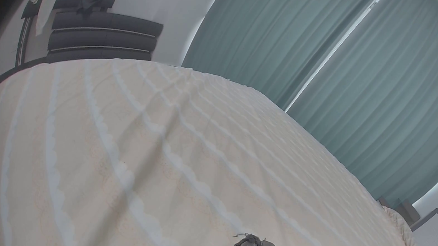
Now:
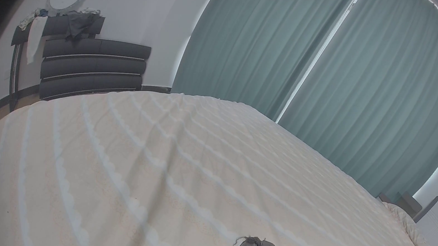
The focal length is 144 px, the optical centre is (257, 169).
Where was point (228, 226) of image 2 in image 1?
[228, 205]
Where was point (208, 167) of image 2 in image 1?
[212, 141]
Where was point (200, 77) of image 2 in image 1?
[211, 59]
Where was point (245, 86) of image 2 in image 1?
[256, 72]
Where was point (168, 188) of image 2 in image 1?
[164, 156]
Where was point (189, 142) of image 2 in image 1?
[193, 114]
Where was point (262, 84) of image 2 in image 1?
[274, 72]
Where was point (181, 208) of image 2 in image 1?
[175, 179]
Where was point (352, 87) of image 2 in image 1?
[366, 86]
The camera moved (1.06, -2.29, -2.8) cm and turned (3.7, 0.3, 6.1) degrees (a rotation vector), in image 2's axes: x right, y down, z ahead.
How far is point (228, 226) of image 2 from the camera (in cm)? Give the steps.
Same point in image 1: (228, 205)
Lens distortion: small
Without the rotation = (228, 205) rotated by (-3.7, -0.3, -6.1) degrees = (231, 218)
Shift in y = 218 - 226 = -8 px, too small to triangulate
Depth: about 20.7 cm
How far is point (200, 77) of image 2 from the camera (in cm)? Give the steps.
Same point in image 1: (211, 59)
Lens distortion: too large to triangulate
Depth: about 153.3 cm
